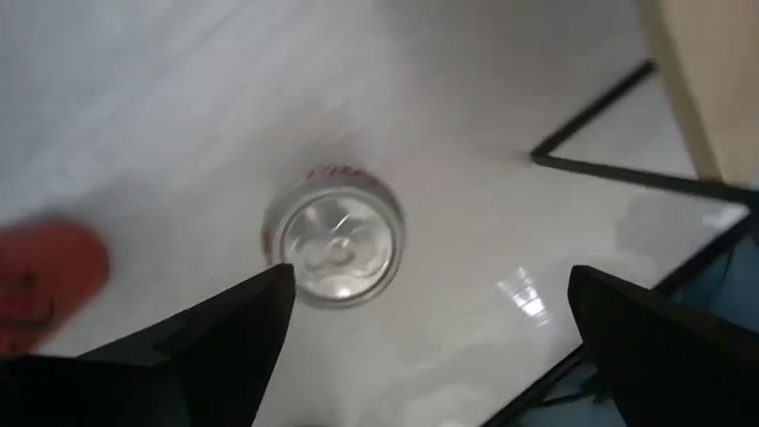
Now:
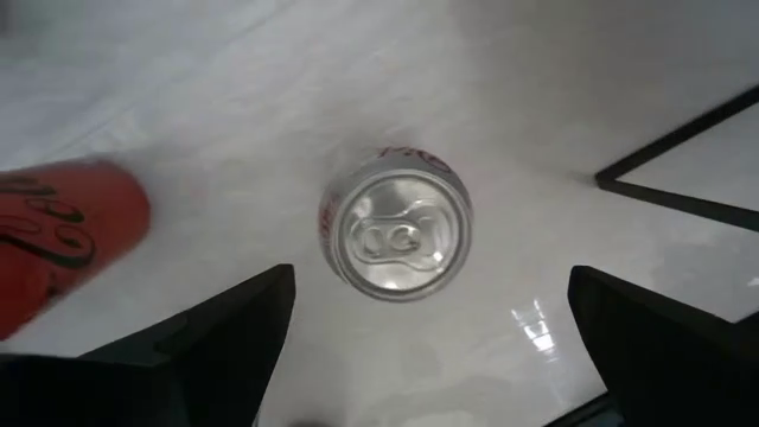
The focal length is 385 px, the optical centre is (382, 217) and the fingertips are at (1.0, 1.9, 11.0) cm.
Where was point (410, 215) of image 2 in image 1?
[341, 230]
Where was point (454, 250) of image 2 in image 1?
[390, 252]
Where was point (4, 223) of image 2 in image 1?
out of view
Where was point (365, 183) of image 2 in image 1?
[295, 207]
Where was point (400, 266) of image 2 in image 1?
[343, 276]
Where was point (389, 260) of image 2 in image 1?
[331, 273]
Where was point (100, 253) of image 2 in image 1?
[60, 308]
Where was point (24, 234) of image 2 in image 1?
out of view
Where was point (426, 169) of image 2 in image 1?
[349, 185]
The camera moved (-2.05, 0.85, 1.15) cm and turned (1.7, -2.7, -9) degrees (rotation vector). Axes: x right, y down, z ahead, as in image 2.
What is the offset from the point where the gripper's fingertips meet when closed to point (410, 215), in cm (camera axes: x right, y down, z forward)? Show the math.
Match in image 1: (341, 230)
Lens distortion: small
With the camera's turn undone = (341, 230) rotated by (-1.7, 2.7, 9) degrees = (357, 236)
Parallax in x = 357 - 410 = -53 px
Pixels from centre = 357 - 382 = -25 px
Depth = (focal length · move right - pixels from centre · move ahead) / parallax = (385 · (-2.05) - (-25) · 1.15) / (-53) = (-789.25 - (-28.75)) / (-53) = -760.5 / (-53) = 14.3 cm
Right of the camera = (x - centre x) · depth / focal length = (410 - 382) · 14.3 / 385 = 1.0 cm
Down from the camera = (y - centre y) · depth / focal length = (215 - 217) · 14.3 / 385 = -0.1 cm
Offset = (right, down, depth) - fingertips = (1.0, -0.1, 14.3) - (1.0, 1.9, 11.0) = (0.0, -2.0, 3.3) cm
Between the fingers? no
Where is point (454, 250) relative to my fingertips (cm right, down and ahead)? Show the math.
Match in image 1: (390, 252)
Lens distortion: small
With the camera's turn undone = (390, 252) rotated by (-1.7, 2.7, 9) degrees = (402, 266)
Parallax in x = 402 - 454 = -52 px
Pixels from centre = 402 - 382 = 20 px
Depth = (focal length · move right - pixels from centre · move ahead) / parallax = (385 · (-2.05) - 20 · 1.15) / (-52) = (-789.25 - 23) / (-52) = -812.25 / (-52) = 15.6 cm
Right of the camera = (x - centre x) · depth / focal length = (454 - 382) · 15.6 / 385 = 2.9 cm
Down from the camera = (y - centre y) · depth / focal length = (250 - 217) · 15.6 / 385 = 1.3 cm
Offset = (right, down, depth) - fingertips = (2.9, 1.3, 15.6) - (1.0, 1.9, 11.0) = (1.9, -0.6, 4.6) cm
Between the fingers? no
